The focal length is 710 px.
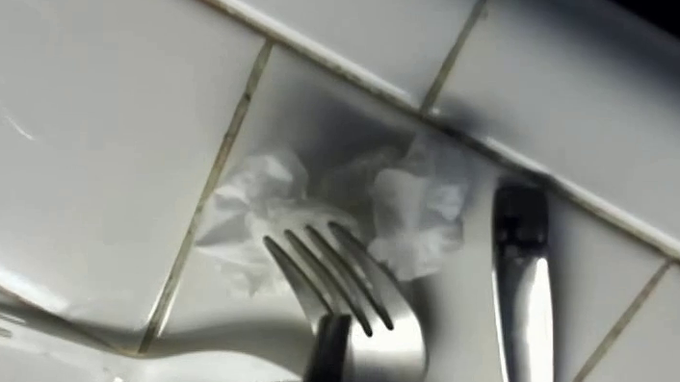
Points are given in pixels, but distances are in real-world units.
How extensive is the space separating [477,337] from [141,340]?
0.098 m

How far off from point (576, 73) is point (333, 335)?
0.259 feet

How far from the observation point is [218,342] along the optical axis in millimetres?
202

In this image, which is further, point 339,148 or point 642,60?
point 339,148

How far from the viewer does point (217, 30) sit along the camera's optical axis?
6.91 inches

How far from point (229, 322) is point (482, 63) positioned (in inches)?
3.93

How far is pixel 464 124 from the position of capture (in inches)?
6.57

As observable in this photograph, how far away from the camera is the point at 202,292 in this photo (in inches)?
7.84

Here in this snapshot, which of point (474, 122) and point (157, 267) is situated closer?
point (474, 122)

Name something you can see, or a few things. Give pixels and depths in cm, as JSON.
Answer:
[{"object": "shiny cutlery handle", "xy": [527, 347], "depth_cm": 18.1}, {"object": "fork", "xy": [392, 365], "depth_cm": 18.3}, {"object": "counter", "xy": [40, 68], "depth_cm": 19.0}]

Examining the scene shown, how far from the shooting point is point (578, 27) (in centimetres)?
15.5

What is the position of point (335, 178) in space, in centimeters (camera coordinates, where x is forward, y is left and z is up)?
(16.7, 0.1, 0.3)

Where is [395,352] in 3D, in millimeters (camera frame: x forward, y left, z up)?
(182, -15, -43)

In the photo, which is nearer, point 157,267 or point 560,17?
point 560,17

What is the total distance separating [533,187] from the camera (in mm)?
168

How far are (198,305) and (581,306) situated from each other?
0.105 metres

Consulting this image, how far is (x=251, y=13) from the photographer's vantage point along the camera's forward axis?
6.77 inches

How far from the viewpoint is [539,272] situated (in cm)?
17.3
